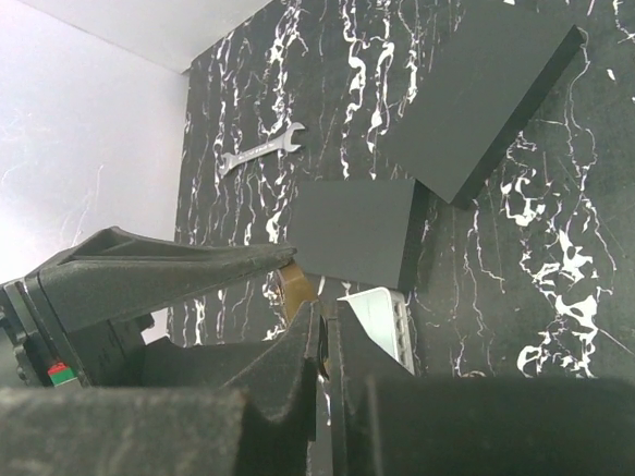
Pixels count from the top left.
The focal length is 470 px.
<question>i need the depth for pixel column 119, row 327</question>
<answer>0.204 meters</answer>
<question>From where this photo was taken, how far away is pixel column 347, row 252?</question>
<answer>0.463 meters</answer>
<question>I'm checking: pixel column 263, row 270 further than 0.07 meters from the camera?</question>
<answer>Yes</answer>
<question>What's the distance from my viewpoint to pixel column 383, row 370?</question>
<answer>0.087 meters</answer>
<question>So how far away from us is pixel column 492, row 322 in this picture?</question>
<answer>0.369 meters</answer>
<question>Pixel column 195, row 413 — depth?</question>
<answer>0.033 meters</answer>
<question>Tell me the distance from the viewpoint to pixel column 475, row 71.</question>
<answer>0.397 meters</answer>
